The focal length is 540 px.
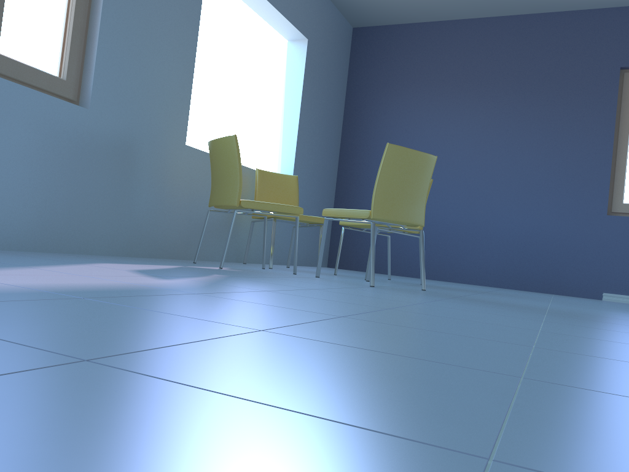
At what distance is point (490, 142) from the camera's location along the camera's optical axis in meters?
5.00

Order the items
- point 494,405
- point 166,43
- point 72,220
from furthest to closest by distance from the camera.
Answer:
point 166,43 → point 72,220 → point 494,405

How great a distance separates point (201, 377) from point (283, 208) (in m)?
2.48

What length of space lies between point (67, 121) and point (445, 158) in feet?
11.6

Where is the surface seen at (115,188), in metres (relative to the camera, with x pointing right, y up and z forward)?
(-1.05, 0.25, 2.88)

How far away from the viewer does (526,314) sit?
186 centimetres

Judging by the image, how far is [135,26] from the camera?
2.91m

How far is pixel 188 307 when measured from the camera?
3.47ft

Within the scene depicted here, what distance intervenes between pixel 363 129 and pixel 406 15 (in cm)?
116

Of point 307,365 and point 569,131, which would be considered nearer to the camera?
point 307,365

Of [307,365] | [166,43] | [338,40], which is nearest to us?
[307,365]

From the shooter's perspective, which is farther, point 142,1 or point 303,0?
point 303,0

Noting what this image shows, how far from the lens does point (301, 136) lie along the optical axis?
4790 mm

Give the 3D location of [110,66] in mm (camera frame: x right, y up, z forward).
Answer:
(-1039, 864, 2772)

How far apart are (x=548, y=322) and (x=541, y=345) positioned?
0.65 meters

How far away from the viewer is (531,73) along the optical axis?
4.90 m

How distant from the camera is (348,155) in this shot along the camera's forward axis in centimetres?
557

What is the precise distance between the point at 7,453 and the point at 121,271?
158cm

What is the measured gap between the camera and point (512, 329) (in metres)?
1.31

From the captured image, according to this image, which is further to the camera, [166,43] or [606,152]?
[606,152]

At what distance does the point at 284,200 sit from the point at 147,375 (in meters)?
3.52

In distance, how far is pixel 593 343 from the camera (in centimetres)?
119

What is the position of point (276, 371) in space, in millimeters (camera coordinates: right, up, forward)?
(-41, -146, 587)
